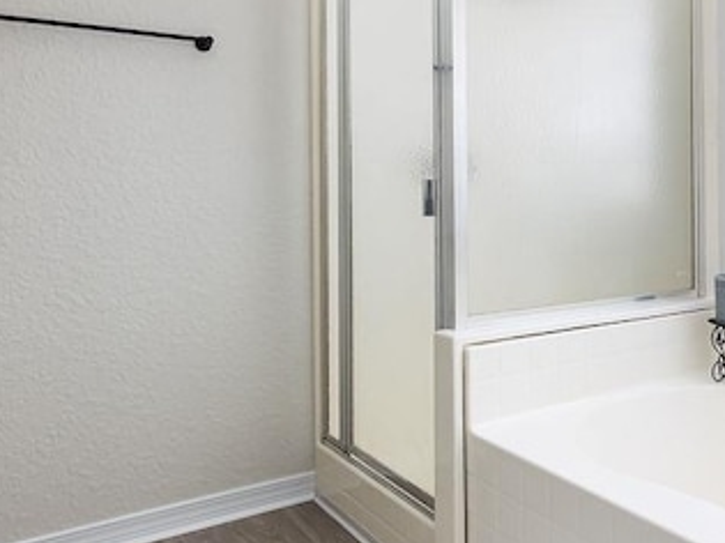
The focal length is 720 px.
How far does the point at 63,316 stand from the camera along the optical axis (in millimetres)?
2415

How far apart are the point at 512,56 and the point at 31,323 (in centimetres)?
161

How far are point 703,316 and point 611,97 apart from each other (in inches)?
30.3

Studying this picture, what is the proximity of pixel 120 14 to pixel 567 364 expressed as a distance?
5.74ft

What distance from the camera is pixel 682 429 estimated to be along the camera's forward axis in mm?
1969

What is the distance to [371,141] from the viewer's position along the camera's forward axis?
7.89 ft

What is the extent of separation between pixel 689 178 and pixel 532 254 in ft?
2.26

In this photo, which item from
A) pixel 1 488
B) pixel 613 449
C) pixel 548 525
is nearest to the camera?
pixel 548 525

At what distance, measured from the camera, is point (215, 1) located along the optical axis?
2.52 meters

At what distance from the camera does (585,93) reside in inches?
83.5

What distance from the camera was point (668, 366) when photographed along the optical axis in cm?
214

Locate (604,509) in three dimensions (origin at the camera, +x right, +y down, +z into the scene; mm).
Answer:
(473, 461, 1394)

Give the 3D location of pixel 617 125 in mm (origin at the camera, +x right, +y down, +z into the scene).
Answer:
(818, -466, 2180)

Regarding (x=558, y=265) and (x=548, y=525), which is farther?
(x=558, y=265)

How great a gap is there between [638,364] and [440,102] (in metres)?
0.97

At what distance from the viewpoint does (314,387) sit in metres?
2.80

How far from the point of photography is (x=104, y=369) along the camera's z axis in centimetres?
248

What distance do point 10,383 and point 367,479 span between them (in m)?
1.08

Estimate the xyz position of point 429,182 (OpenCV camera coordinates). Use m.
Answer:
(0.20, -0.25, 2.05)

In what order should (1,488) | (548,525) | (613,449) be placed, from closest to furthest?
(548,525) → (613,449) → (1,488)

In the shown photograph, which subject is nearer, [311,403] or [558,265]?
[558,265]

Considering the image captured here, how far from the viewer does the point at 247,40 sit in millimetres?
2577
